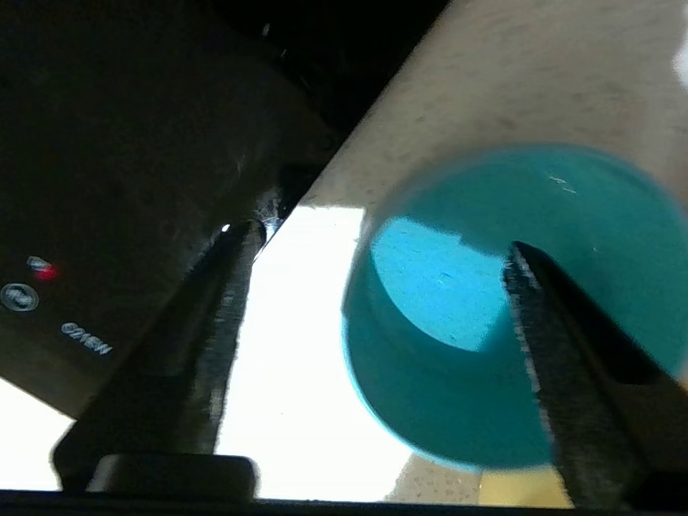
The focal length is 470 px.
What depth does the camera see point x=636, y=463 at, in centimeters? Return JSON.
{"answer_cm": 6.9}
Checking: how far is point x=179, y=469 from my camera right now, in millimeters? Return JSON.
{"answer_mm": 61}
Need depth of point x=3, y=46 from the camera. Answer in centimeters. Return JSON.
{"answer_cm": 15.8}
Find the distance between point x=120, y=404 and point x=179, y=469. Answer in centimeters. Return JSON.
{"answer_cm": 1.8}
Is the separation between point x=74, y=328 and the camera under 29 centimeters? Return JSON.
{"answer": true}
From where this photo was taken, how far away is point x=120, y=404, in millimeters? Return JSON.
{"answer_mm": 72}
